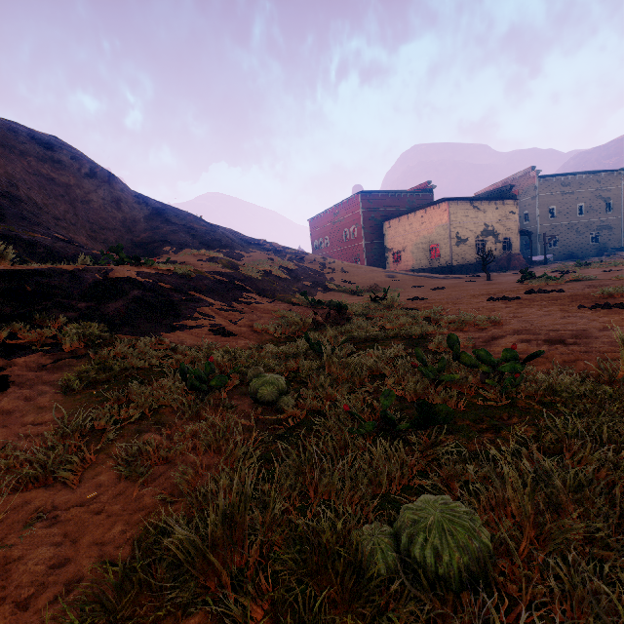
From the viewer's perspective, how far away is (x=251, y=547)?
132 cm

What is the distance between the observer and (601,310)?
5609mm

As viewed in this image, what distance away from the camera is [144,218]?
17344 mm

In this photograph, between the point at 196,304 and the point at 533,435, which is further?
the point at 196,304

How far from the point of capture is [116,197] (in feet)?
55.5

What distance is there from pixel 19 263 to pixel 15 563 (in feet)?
23.9

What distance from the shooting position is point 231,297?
834 centimetres

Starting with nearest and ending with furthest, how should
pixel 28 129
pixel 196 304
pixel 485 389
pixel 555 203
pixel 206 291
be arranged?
pixel 485 389 → pixel 196 304 → pixel 206 291 → pixel 28 129 → pixel 555 203

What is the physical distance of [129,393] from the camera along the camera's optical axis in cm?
292

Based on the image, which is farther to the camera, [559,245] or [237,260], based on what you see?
[559,245]

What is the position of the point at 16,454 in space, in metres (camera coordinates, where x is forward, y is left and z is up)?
(1.96, 1.86, -0.90)

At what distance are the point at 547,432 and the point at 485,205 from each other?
35.3m

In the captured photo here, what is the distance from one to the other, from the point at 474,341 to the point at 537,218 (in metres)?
48.7

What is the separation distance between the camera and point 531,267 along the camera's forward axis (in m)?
29.1

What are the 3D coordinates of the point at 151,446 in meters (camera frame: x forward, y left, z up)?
(2.14, 1.10, -0.92)

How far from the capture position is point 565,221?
4209 cm

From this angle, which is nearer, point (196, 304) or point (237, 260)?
point (196, 304)

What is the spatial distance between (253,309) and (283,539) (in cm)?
673

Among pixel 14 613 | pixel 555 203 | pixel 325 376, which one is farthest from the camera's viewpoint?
pixel 555 203

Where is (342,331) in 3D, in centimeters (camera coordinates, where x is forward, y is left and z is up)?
(560, -55, -36)

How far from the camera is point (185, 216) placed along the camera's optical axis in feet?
66.0

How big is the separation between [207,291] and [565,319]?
736cm

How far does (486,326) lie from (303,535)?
4.93 metres
